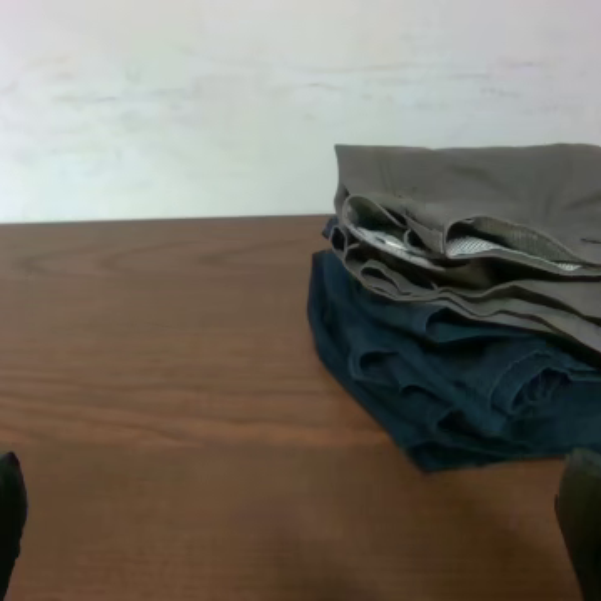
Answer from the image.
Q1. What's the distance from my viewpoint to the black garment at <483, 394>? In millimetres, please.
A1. 322 mm or so.

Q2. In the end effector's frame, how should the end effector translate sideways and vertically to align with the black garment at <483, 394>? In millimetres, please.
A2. It's 116 mm to the right and 115 mm down in the gripper's frame.

